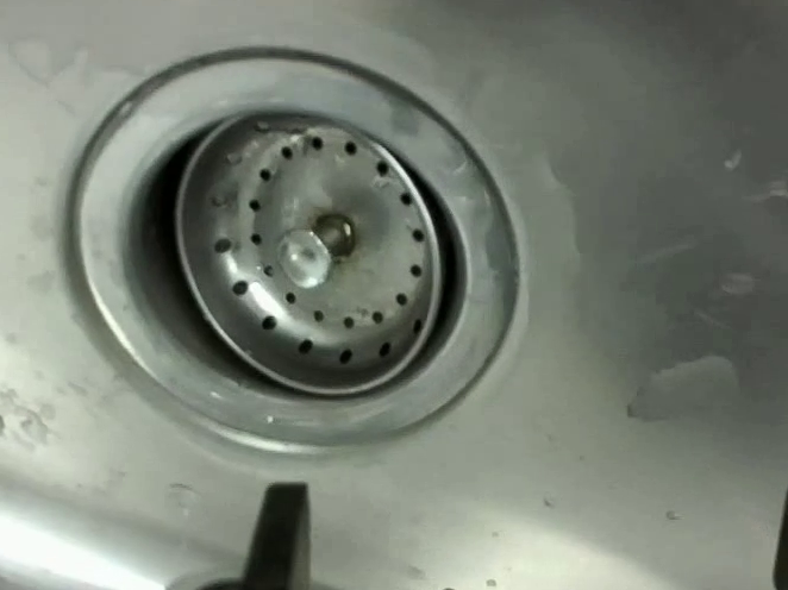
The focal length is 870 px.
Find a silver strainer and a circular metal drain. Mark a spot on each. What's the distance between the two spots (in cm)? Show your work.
Silver strainer: at (364, 262), depth ≈ 23.1 cm
Circular metal drain: at (488, 262), depth ≈ 21.6 cm
Difference in the image plane ≈ 3.1 cm
Depth difference = 23.1 − 21.6 = 1.5 cm
Total distance = √(difference in the image plane² + depth difference²) = √(3.1² + 1.5²) = 3.4 cm
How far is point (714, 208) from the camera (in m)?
0.198
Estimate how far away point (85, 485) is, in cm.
27.3
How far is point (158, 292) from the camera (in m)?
0.237
